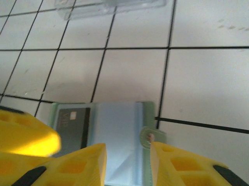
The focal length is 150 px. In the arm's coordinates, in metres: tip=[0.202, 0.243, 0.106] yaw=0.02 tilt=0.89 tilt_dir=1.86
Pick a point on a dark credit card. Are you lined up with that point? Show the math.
Dark credit card: at (72, 130)
Going straight down, the gripper lands at: (153, 152)
Gap right in the picture ≈ -0.107 m
Gap up in the picture ≈ 0.030 m
Picture right, in the arm's axes = (cos(yaw), sin(yaw)) = (cos(0.02), sin(0.02)) = (1.000, 0.020)
Picture up, in the arm's axes = (-sin(yaw), cos(yaw)) = (-0.020, 1.000)
Move = gap right × picture right + gap up × picture up = -0.107 × (1.000, 0.020) + 0.030 × (-0.020, 1.000) = (-0.108, 0.028) m
Goal = tip + move = (0.202, 0.243) + (-0.108, 0.028) = (0.094, 0.271) m
Length of the move = √((-0.108)² + 0.028²) = 0.112 m
Lined up (within 0.02 m)? 0.112 ≥ 0.02, so no
